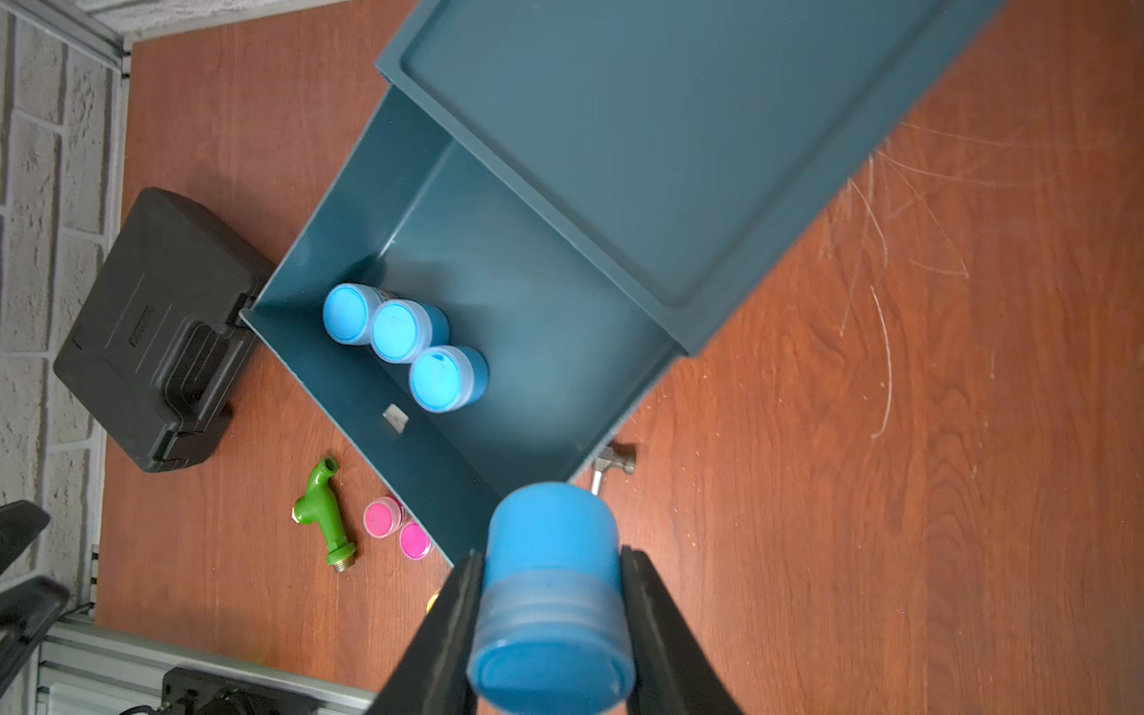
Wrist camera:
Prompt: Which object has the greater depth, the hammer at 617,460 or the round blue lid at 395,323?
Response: hammer

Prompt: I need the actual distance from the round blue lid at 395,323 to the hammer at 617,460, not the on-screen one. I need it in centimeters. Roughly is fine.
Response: 22

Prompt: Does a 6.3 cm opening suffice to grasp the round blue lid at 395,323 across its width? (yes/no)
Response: yes

